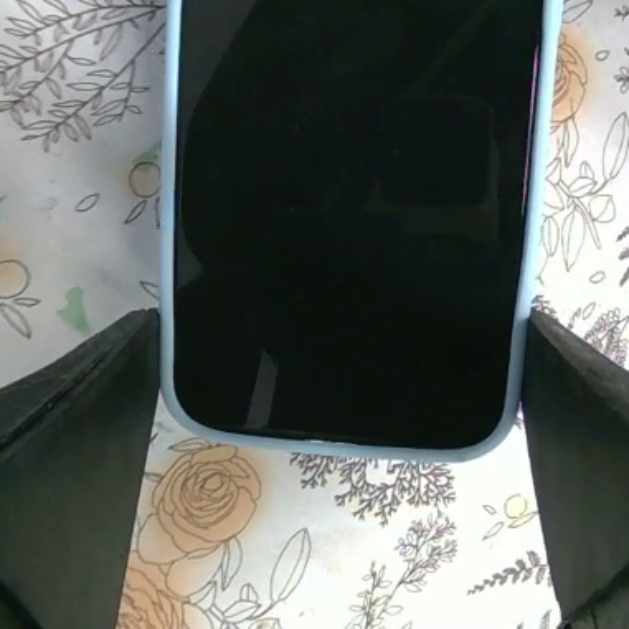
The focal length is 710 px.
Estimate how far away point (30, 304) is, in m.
0.17
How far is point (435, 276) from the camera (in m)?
0.14
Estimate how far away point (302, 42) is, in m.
0.13
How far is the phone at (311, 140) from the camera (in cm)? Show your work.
Physical span ≈ 7.2 cm
Endpoints: (166, 131), (544, 157)
Span in the image = √((544 − 166)² + (157 − 131)²) = 379 px
Distance = focal length × physical span ÷ span in the image = 710 × 7.2 ÷ 379 = 13.5 cm
